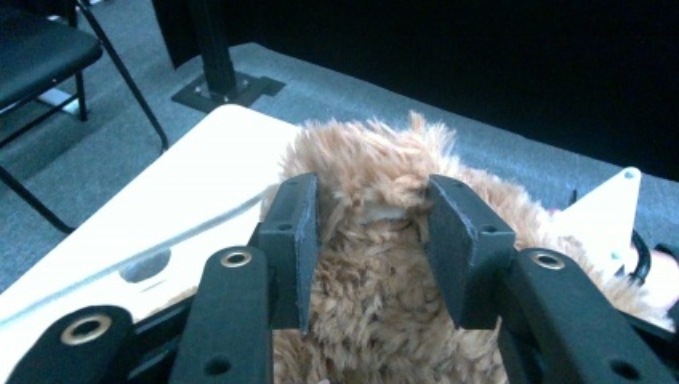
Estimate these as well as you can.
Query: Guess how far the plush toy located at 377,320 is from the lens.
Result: about 10.5cm
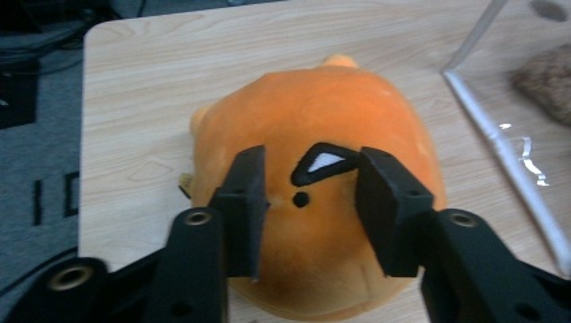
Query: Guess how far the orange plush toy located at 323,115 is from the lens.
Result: about 10.9cm
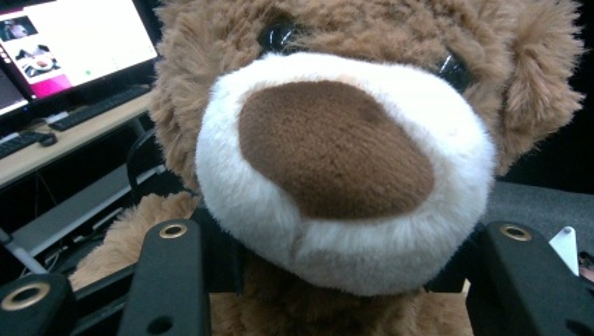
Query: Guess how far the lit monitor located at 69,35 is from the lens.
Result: about 132.5cm
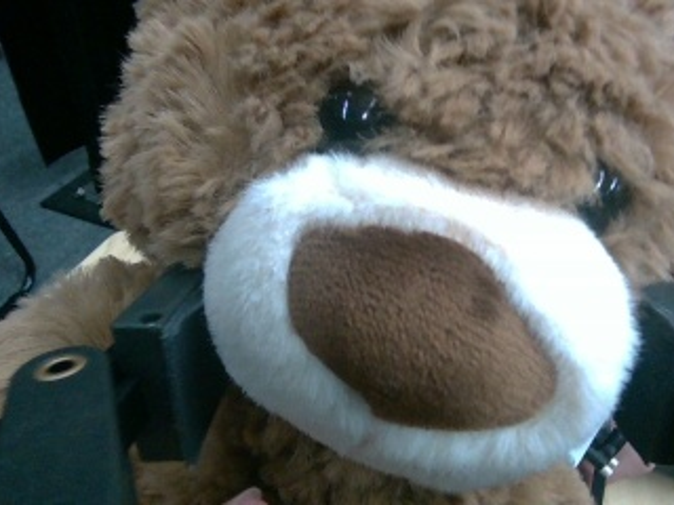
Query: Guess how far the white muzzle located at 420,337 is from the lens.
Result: about 6.0cm
